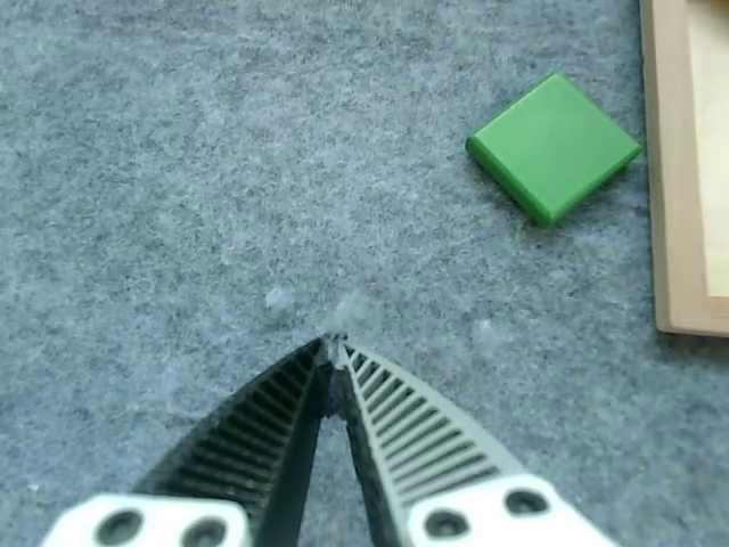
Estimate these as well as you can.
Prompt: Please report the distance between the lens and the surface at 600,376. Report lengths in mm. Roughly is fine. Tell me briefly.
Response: Looks like 140 millimeters.

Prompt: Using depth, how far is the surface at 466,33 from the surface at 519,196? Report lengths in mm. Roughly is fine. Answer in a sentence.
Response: I'd say 62 millimeters.

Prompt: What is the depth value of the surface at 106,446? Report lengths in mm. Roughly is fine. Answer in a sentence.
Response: Its depth is about 148 millimeters.

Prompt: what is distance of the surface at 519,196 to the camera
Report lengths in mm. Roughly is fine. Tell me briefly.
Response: Maybe 147 millimeters.

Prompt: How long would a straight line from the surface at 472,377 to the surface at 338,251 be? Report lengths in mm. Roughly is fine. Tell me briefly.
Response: About 53 millimeters apart.

